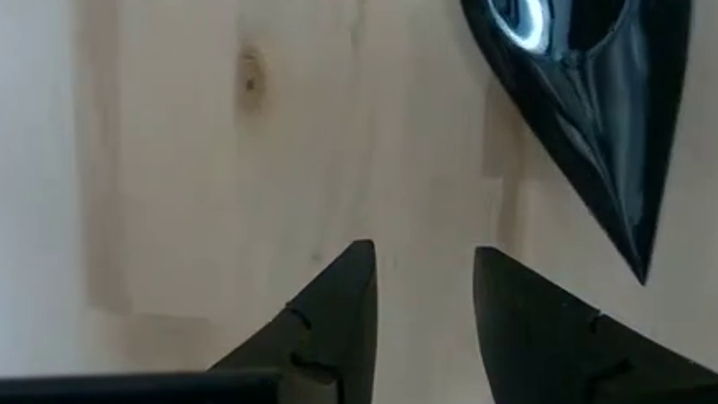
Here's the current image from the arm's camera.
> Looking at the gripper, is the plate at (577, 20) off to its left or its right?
right
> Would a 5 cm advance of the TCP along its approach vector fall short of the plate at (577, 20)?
no
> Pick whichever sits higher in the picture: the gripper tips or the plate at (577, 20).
the plate at (577, 20)
